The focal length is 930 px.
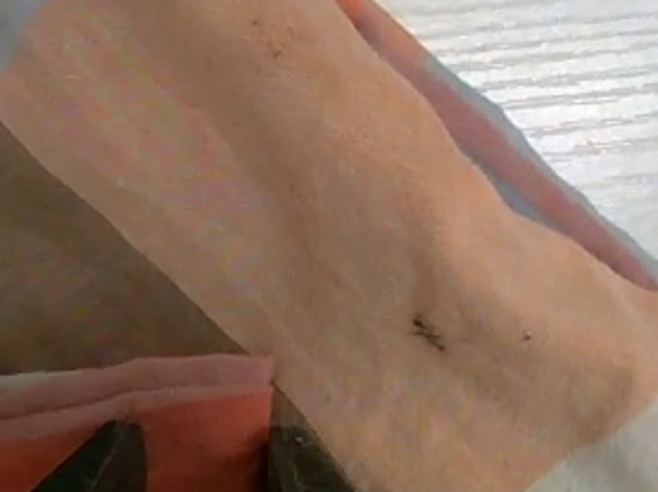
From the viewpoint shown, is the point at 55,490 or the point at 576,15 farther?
the point at 576,15

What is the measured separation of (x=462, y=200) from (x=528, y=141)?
0.017 meters

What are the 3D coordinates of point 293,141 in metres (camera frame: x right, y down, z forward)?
(-0.006, -0.016, 0.145)

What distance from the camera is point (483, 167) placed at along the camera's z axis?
0.151m

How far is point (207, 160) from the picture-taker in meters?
0.146

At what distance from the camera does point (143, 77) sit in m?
0.149

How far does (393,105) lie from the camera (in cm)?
14.8

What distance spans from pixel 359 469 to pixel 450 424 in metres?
0.016

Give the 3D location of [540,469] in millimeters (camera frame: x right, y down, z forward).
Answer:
(33, 35, 146)

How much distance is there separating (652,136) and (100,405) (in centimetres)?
9.7

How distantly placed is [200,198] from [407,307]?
36 mm

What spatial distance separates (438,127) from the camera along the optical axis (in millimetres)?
149

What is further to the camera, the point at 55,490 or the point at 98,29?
the point at 98,29

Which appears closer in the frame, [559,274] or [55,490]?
[55,490]

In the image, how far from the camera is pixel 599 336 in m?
0.147

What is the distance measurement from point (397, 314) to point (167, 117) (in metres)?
0.047

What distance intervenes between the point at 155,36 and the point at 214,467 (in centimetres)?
6.9

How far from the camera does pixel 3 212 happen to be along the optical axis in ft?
0.462

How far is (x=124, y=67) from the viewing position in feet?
0.489

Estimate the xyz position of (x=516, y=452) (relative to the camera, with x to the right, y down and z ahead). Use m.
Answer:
(0.029, 0.032, 0.145)

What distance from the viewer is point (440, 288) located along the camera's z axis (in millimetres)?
143
